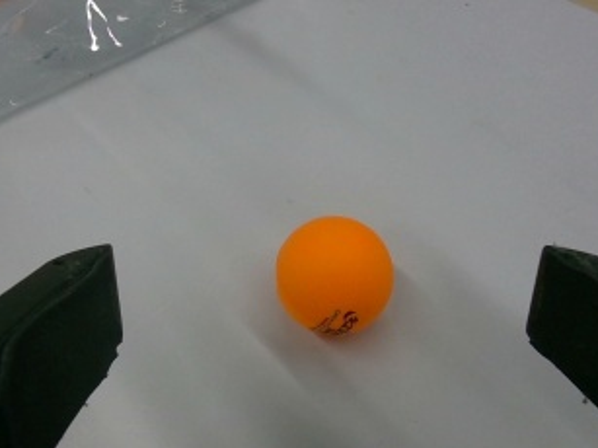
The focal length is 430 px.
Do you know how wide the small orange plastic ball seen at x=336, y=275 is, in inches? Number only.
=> 1.5
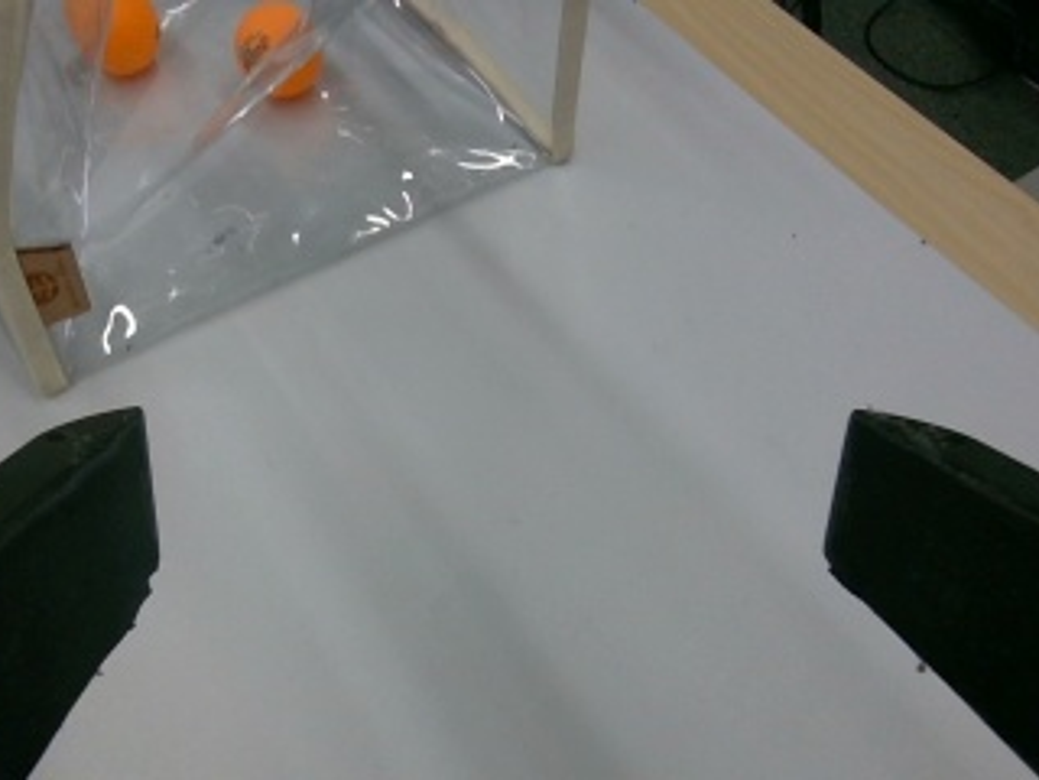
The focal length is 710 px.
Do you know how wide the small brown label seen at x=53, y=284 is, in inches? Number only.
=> 0.7
